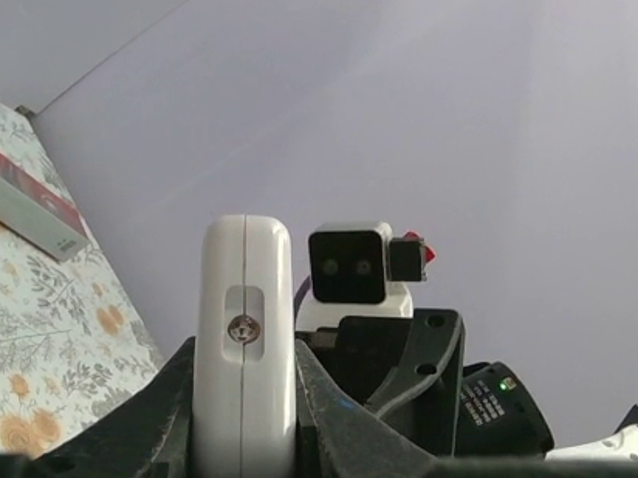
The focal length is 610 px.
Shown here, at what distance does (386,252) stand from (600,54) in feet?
2.153

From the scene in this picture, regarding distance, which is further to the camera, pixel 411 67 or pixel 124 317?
pixel 411 67

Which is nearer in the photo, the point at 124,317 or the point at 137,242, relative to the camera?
the point at 124,317

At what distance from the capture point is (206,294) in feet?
0.346

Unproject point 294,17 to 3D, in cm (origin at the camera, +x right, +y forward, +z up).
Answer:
(-3.6, 89.7, 31.8)

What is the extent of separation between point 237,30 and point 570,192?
0.512 metres

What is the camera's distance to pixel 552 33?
0.850 meters

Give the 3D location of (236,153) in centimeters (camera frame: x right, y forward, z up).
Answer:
(-12.0, 87.3, 12.1)

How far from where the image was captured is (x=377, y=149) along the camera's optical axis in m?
0.851

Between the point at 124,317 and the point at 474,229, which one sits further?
the point at 474,229

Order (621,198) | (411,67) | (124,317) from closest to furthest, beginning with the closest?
(124,317), (621,198), (411,67)

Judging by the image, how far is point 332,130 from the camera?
0.862 meters

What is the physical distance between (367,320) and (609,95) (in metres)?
0.665

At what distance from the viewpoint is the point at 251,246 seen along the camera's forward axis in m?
0.109

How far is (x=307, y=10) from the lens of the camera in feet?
2.943

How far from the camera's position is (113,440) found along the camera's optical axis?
7.9 cm

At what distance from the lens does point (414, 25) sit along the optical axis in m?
0.874

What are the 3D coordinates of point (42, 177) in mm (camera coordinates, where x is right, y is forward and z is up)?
(-369, 784, 84)

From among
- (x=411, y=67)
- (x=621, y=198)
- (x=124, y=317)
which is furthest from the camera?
(x=411, y=67)

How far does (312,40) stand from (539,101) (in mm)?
318

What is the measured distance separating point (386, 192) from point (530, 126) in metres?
0.202

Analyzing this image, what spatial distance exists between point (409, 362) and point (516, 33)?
2.349 ft

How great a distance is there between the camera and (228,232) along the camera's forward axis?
11.1cm
